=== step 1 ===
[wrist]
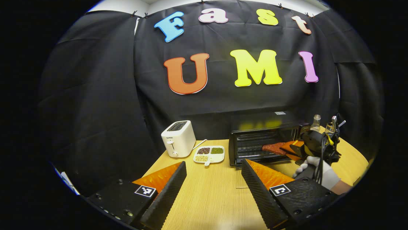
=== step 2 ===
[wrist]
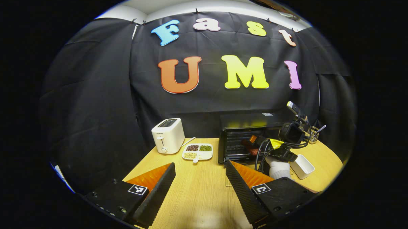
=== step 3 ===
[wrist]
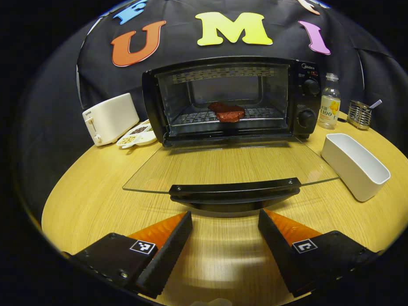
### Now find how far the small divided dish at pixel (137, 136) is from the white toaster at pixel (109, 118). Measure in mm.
140 millimeters

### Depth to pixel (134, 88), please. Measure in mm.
509 millimeters

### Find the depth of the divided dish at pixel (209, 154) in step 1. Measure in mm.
539 millimeters

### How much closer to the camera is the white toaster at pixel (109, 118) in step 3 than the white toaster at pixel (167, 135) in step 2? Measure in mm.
100 millimeters

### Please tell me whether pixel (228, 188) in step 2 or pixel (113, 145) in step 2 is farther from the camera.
Pixel (113, 145) in step 2

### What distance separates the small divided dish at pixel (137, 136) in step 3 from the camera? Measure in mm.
368 millimeters

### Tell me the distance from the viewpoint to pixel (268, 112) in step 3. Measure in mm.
283 millimeters

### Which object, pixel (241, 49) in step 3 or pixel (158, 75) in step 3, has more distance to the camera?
Pixel (241, 49) in step 3

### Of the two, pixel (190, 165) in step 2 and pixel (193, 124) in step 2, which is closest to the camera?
Pixel (190, 165) in step 2

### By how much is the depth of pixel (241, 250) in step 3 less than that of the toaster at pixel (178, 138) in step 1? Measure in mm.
411 millimeters

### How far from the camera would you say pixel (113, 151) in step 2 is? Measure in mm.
459 millimeters

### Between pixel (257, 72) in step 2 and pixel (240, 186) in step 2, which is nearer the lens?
Pixel (240, 186) in step 2

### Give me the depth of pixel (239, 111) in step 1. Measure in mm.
693 millimeters

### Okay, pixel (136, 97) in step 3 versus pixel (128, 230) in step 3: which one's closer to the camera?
Pixel (128, 230) in step 3

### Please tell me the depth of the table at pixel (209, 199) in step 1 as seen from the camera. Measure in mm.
290 millimeters

